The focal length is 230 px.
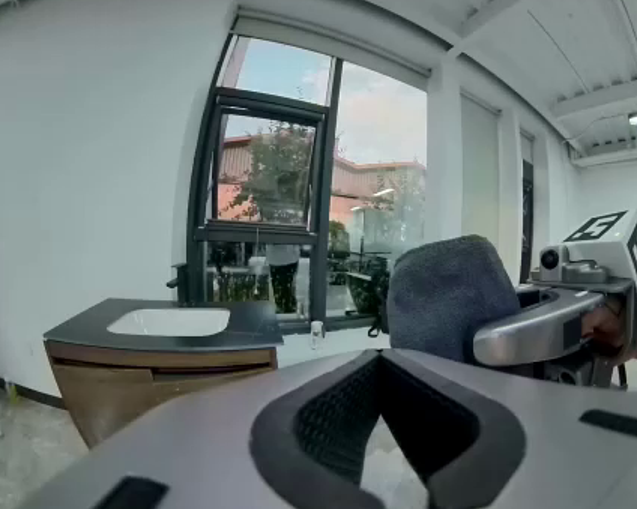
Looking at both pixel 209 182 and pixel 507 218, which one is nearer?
pixel 209 182

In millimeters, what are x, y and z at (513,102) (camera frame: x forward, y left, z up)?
(1569, -2024, 1690)

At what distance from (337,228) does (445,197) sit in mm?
839

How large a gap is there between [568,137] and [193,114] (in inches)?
167.52

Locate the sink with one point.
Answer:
[167, 323]

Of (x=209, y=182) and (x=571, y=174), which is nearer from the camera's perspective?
(x=209, y=182)

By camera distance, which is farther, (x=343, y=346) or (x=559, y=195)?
(x=559, y=195)

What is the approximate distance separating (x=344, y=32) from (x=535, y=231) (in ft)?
9.948

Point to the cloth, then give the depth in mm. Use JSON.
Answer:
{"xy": [448, 295], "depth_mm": 123}

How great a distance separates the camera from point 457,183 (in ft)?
4.832

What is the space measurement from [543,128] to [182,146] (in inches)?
147.29

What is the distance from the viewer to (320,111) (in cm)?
143.1

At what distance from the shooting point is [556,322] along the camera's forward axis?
8.5 centimetres

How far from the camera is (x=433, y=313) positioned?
0.414 ft

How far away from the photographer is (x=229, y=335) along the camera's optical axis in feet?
2.497

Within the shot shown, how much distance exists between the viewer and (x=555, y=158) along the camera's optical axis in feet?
6.014

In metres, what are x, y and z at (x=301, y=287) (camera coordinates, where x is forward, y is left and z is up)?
(1.667, 0.127, -0.238)

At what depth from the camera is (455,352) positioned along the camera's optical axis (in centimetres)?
11.7

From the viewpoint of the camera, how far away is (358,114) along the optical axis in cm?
153.6
